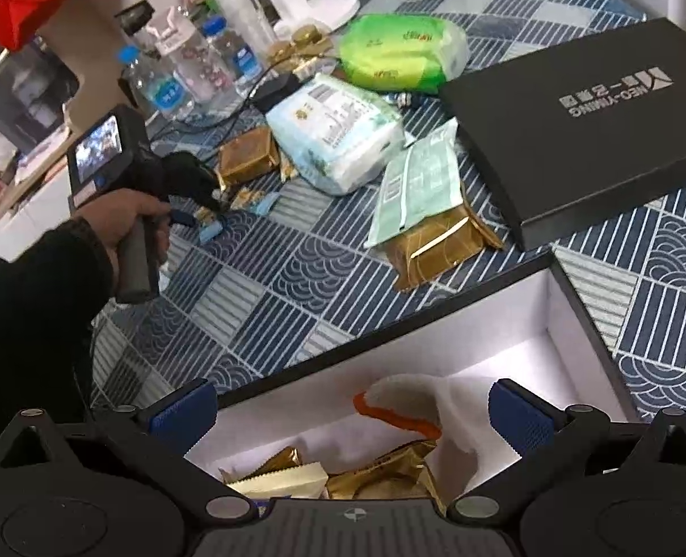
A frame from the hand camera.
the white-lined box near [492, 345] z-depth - 265 mm
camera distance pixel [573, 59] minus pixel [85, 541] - 302 mm
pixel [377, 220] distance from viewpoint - 336 mm
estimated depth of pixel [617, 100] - 300 mm
